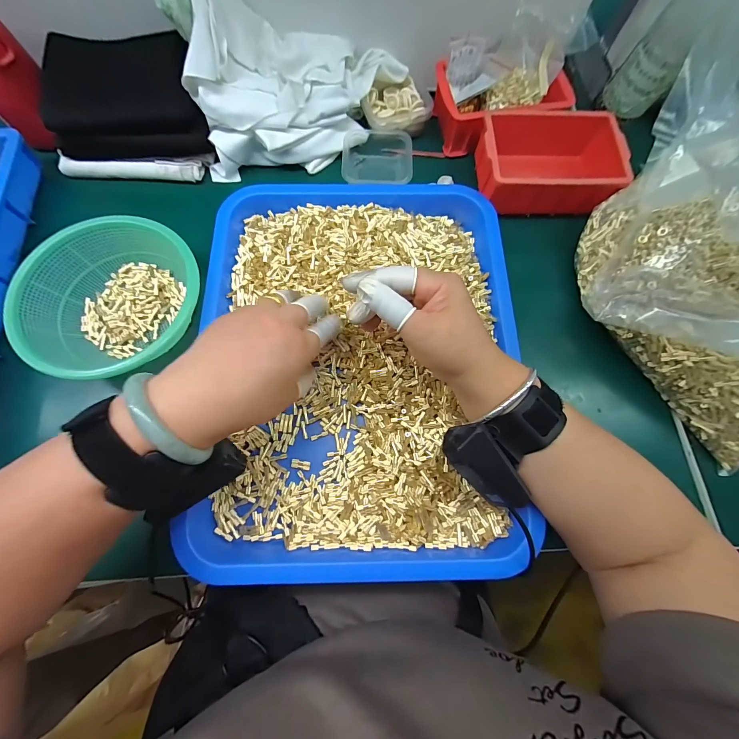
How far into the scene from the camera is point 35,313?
29.9 cm

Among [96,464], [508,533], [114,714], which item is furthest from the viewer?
[114,714]

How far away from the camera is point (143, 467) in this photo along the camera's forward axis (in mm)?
177

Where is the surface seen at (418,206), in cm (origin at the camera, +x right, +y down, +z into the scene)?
(5.7, -19.1, 37.3)

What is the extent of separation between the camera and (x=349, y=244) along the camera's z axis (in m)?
0.332

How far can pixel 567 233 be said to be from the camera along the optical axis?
1.247 ft

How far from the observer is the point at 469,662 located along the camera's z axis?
205 mm

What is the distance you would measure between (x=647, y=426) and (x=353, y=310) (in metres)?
0.327

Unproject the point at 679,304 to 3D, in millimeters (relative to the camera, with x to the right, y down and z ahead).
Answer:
(270, -57, 277)

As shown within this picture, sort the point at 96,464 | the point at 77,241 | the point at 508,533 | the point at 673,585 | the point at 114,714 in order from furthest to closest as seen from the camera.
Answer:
the point at 114,714
the point at 77,241
the point at 508,533
the point at 673,585
the point at 96,464

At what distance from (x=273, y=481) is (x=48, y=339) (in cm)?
25.1

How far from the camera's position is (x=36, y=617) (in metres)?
0.179

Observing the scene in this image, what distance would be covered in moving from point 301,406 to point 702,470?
38.5 centimetres

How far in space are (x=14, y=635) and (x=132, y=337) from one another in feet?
0.790

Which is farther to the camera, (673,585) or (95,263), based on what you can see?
(95,263)

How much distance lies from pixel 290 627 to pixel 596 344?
16.64 inches

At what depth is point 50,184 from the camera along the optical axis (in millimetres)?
399

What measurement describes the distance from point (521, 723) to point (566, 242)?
429mm

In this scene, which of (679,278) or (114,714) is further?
(114,714)

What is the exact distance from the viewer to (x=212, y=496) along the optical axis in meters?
0.279

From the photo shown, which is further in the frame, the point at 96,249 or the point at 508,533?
the point at 96,249

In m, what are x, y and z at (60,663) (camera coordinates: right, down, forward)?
(-0.597, 0.568, 0.615)

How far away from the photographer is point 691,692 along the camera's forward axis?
16.7 cm
